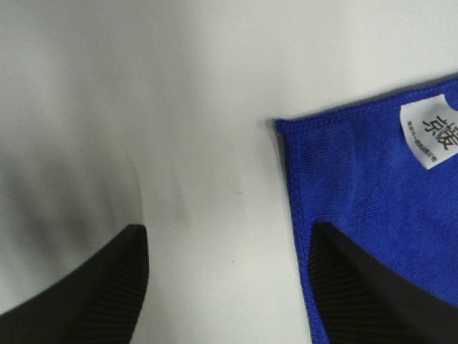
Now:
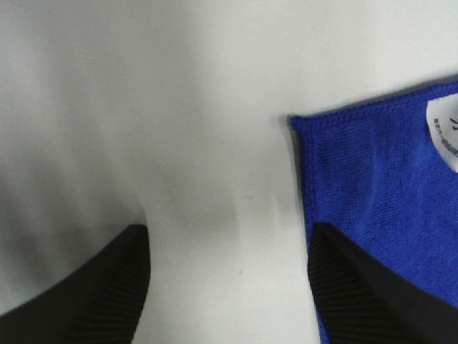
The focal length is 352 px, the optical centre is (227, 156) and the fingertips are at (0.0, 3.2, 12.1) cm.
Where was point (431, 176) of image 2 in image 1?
[409, 174]
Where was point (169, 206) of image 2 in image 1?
[167, 200]
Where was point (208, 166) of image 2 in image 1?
[202, 164]
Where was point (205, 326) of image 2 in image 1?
[201, 312]
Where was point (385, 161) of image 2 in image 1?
[364, 160]
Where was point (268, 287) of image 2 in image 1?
[259, 276]
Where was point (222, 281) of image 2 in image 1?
[216, 270]
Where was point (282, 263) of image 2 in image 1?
[271, 253]
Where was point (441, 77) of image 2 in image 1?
[413, 84]
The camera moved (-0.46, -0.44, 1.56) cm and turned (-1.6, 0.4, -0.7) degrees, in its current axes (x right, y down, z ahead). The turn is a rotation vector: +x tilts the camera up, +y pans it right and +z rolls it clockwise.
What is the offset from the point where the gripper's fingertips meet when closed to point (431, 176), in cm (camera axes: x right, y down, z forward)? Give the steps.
Same point in image 1: (409, 174)
Lens distortion: small
Corrected for the turn = (409, 174) rotated by (1.6, -0.4, 0.7) degrees = (406, 166)
Parallax in x = 406 - 431 = -25 px
Pixels from centre = 406 - 227 = 179 px
Depth = (focal length * move right - pixels from centre * move ahead) / parallax = (352 * (-0.46) - 179 * 1.56) / (-25) = (-161.92 - 279.24) / (-25) = -441.16 / (-25) = 17.6 cm
Right of the camera = (x - centre x) * depth / focal length = (431 - 227) * 17.6 / 352 = 10.2 cm
Down from the camera = (y - centre y) * depth / focal length = (176 - 156) * 17.6 / 352 = 1.0 cm
Offset = (right, down, depth) - fingertips = (10.2, 1.0, 17.6) - (0.0, 3.2, 12.1) = (10.2, -2.2, 5.5) cm
Would closing now pinch that exact spot? no
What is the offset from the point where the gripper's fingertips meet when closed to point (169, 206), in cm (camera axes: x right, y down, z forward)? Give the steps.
Same point in image 1: (167, 200)
Lens distortion: small
Corrected for the turn = (167, 200) rotated by (1.6, -0.4, 0.7) degrees = (164, 189)
Parallax in y = 189 - 206 = -17 px
Pixels from centre = 189 - 156 = 33 px
Depth = (focal length * move down - pixels from centre * move ahead) / parallax = (352 * (-0.44) - 33 * 1.56) / (-17) = (-154.88 - 51.48) / (-17) = -206.36 / (-17) = 12.1 cm
Right of the camera = (x - centre x) * depth / focal length = (169 - 227) * 12.1 / 352 = -2.0 cm
Down from the camera = (y - centre y) * depth / focal length = (206 - 156) * 12.1 / 352 = 1.7 cm
Offset = (right, down, depth) - fingertips = (-2.0, 1.7, 12.1) - (0.0, 3.2, 12.1) = (-2.0, -1.5, 0.0) cm
Would closing now pinch that exact spot? maybe
